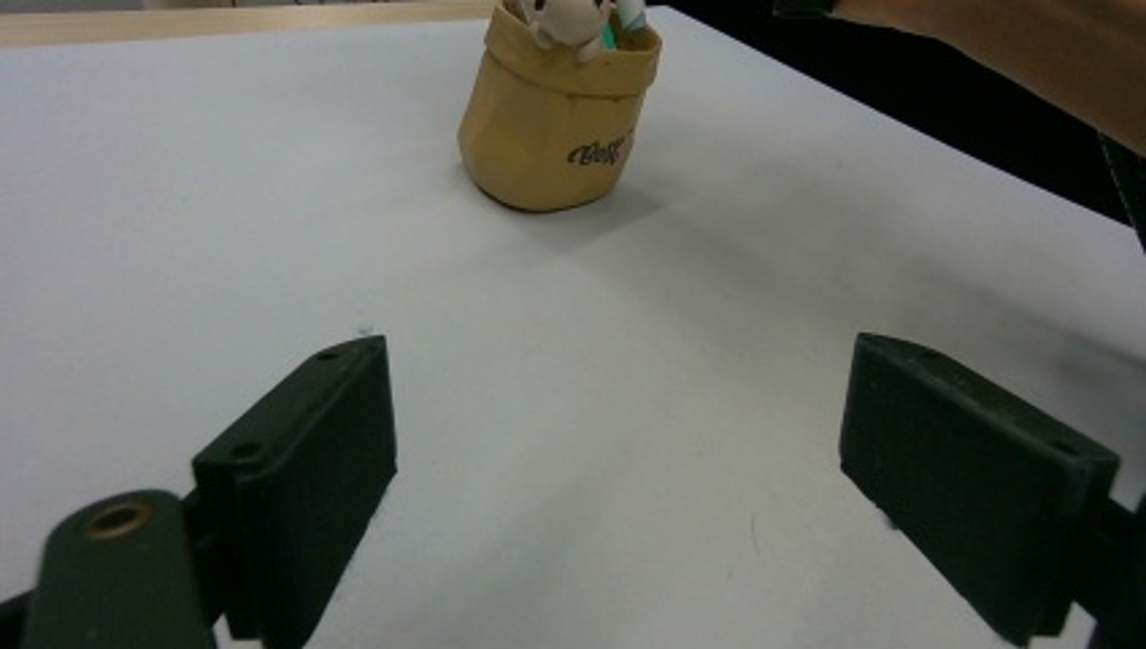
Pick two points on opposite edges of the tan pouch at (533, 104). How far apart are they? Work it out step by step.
Actual span ≈ 7.6 cm
Opposite edges: (473, 87), (634, 132)
Span in the image = √((634 − 473)² + (132 − 87)²) = 167 px
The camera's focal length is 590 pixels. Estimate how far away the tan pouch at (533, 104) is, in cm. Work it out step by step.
Distance from the camera = focal length × actual span ÷ span in the image = 590 × 7.6 ÷ 167 = 26.9 cm
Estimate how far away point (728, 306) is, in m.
0.262
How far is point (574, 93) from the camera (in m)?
0.242
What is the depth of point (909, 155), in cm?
46.4
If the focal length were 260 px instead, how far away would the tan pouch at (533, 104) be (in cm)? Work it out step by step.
Distance from the camera = focal length × actual span ÷ span in the image = 260 × 7.6 ÷ 167 = 11.8 cm
